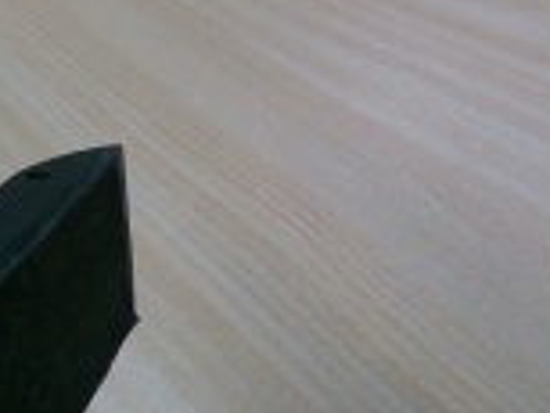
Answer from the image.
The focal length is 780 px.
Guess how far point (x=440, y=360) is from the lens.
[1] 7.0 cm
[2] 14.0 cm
2
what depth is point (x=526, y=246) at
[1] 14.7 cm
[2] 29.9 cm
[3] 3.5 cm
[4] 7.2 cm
1
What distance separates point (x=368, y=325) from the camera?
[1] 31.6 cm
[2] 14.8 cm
2
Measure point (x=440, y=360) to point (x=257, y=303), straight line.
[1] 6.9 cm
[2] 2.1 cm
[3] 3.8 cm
3
